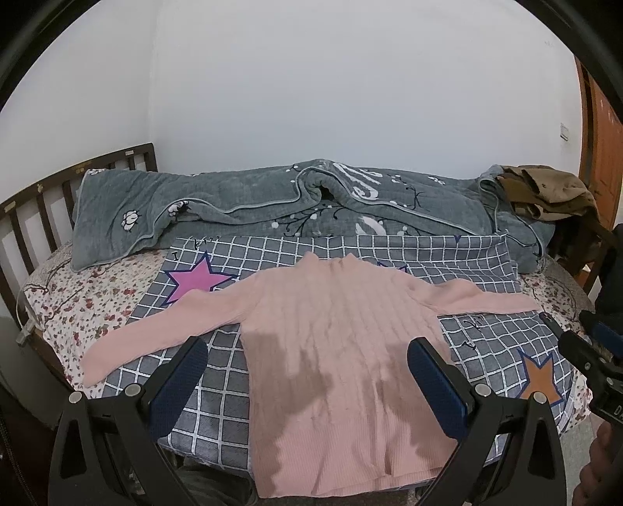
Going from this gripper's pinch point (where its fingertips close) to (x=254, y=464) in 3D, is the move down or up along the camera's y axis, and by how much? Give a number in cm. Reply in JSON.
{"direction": "down", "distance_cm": 20.8}

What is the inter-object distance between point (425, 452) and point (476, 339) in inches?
9.60

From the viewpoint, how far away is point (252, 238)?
63.0 cm

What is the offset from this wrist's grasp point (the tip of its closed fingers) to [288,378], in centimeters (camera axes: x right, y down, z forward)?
(-2.8, 12.0, 18.9)

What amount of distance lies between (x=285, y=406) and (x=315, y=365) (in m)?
0.08

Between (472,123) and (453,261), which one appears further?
(472,123)

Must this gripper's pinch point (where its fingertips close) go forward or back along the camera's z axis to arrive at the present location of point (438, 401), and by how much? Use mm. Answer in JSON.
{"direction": "back", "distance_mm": 55}

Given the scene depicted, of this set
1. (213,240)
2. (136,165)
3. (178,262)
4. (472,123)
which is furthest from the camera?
(136,165)

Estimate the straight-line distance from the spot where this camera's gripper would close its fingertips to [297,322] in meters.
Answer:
0.29

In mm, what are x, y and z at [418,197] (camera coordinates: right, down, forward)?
(358, -239, 692)

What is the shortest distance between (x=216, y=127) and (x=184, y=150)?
207 millimetres

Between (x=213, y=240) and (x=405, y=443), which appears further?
(x=213, y=240)

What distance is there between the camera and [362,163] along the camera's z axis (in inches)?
36.59

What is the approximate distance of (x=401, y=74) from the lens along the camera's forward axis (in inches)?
27.37

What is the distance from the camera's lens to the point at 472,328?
39.0 centimetres

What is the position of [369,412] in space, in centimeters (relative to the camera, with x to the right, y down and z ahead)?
(8.2, 19.0, 27.5)

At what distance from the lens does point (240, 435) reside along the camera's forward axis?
10.43 inches

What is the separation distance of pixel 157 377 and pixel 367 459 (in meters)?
0.28

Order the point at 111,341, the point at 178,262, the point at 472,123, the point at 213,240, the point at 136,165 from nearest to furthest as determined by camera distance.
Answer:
the point at 111,341 < the point at 178,262 < the point at 213,240 < the point at 472,123 < the point at 136,165

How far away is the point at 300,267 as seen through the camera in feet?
1.84

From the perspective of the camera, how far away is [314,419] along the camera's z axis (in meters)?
0.27

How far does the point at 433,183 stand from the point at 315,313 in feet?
2.35

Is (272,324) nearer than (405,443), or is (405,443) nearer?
(405,443)

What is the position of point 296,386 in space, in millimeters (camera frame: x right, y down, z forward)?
(-16, 163, 310)

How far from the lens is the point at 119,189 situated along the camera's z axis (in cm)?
59.3

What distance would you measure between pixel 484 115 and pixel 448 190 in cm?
53.5

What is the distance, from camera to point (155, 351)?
1.108ft
